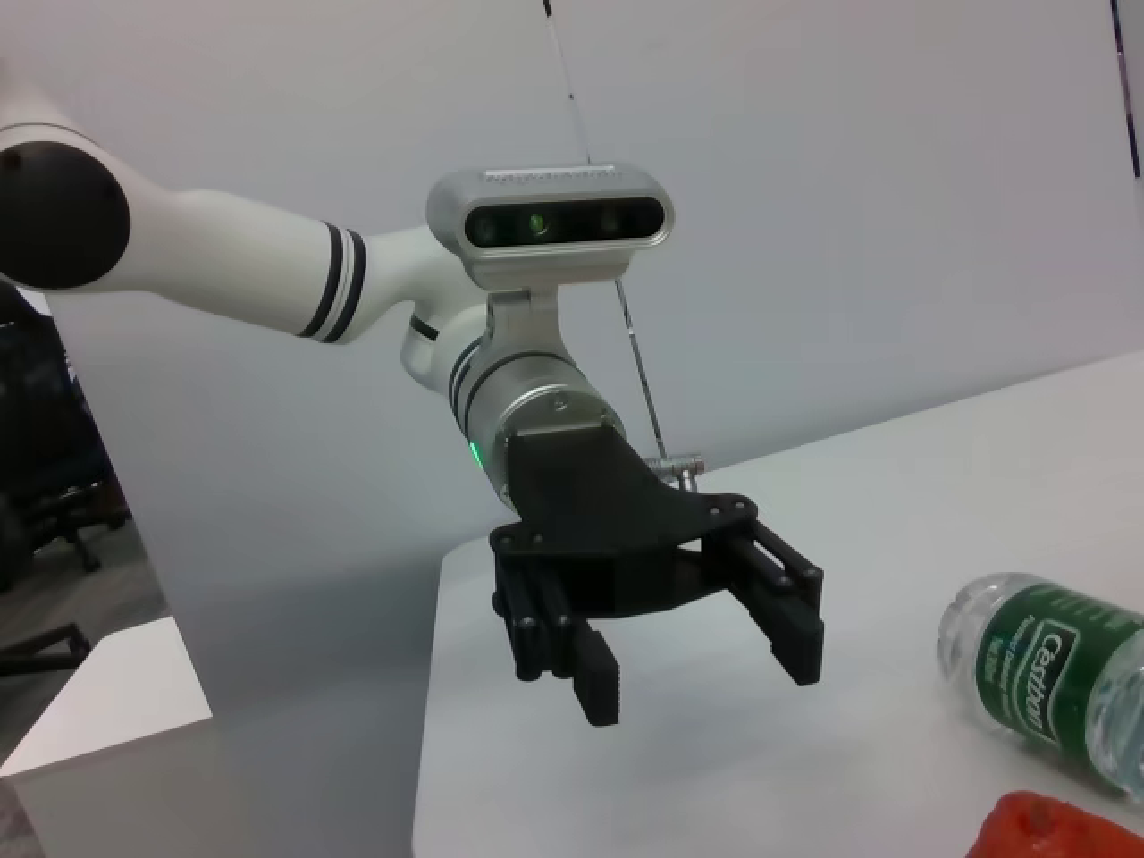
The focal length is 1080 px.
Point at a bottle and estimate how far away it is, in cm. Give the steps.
Location: (1055, 671)
Opposite edges: (1030, 742), (1084, 594)
Size in the image = √((1084 - 1030)² + (742 - 594)²) = 158 px
True size ≈ 5.8 cm
Depth = focal length × true size / size in the image = 1080 × 5.8 / 158 = 39.6 cm
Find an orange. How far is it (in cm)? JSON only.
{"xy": [1064, 832], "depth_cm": 29.5}
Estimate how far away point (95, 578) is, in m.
3.607
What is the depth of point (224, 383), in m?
0.827
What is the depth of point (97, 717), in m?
1.326
